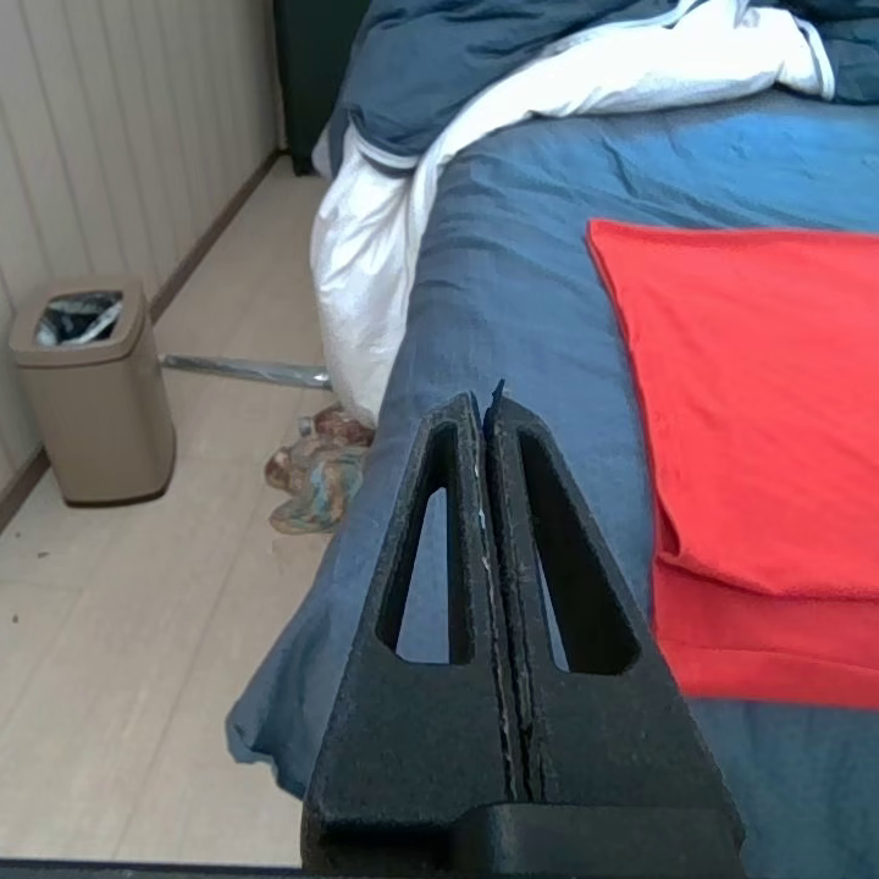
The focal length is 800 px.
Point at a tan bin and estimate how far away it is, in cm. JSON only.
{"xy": [92, 382], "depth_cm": 121.8}
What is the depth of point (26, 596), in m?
1.221
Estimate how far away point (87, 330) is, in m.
1.334
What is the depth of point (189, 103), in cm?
185.8
